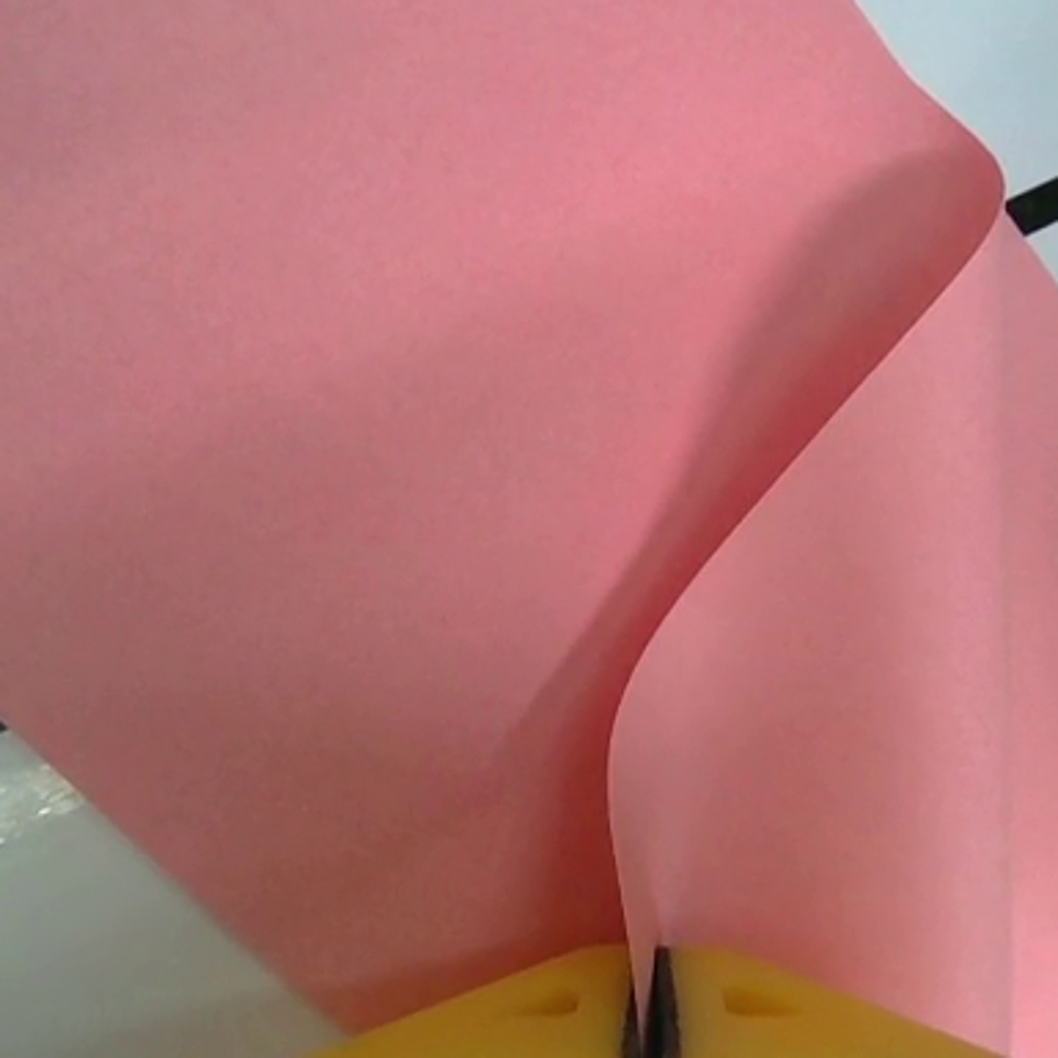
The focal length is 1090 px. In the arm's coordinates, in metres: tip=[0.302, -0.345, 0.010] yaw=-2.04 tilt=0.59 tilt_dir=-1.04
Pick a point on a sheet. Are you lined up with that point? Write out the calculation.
Sheet: pixel (397, 397)
Going straight down, the gripper lands at: (647, 987)
Offset right in the picture ~ -0.022 m
Offset up in the picture ~ 0.050 m
Picture right, in the arm's axes = (cos(yaw), sin(yaw)) = (cos(-2.04), sin(-2.04)) = (-0.452, -0.892)
Picture up, in the arm's axes = (-sin(yaw), cos(yaw)) = (0.892, -0.452)
Move = offset right * picture right + offset up * picture up = -0.022 * (-0.452, -0.892) + 0.050 * (0.892, -0.452) = (0.055, -0.003) m
Goal = tip + move = (0.302, -0.345) + (0.055, -0.003) = (0.357, -0.348) m
Distance to move = sqrt(0.055**2 + (-0.003)**2) = 0.055 m
Lined up (within 0.02 m)? 0.055 >= 0.02, so no
